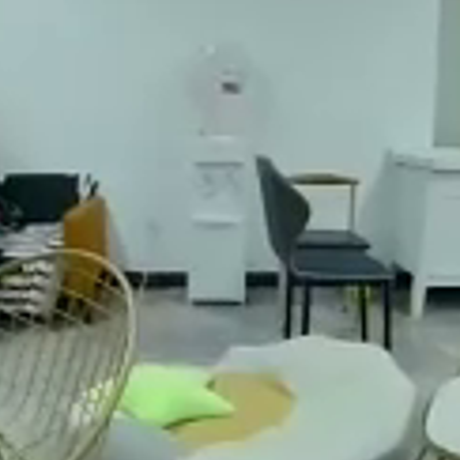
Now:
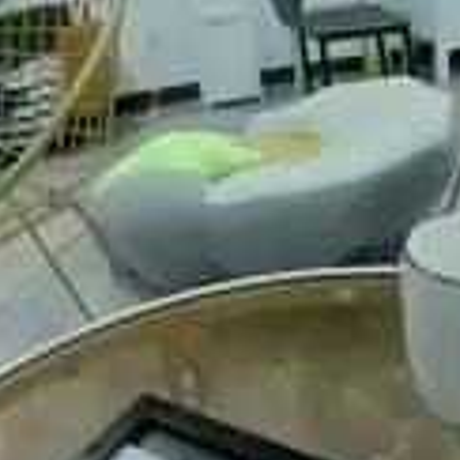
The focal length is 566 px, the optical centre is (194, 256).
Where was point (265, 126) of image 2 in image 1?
[240, 364]
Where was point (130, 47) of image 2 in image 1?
[128, 234]
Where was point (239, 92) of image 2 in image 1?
[223, 294]
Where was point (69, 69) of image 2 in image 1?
[67, 249]
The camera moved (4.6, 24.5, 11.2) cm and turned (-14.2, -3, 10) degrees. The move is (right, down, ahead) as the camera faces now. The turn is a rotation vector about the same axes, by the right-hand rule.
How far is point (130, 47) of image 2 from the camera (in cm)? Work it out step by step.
Same point in image 1: (128, 234)
Lens distortion: too large to triangulate
Estimated depth ≈ 280.7 cm
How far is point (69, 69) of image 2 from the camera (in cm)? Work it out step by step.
Same point in image 1: (67, 249)
Lens distortion: too large to triangulate
Estimated depth ≈ 233.2 cm
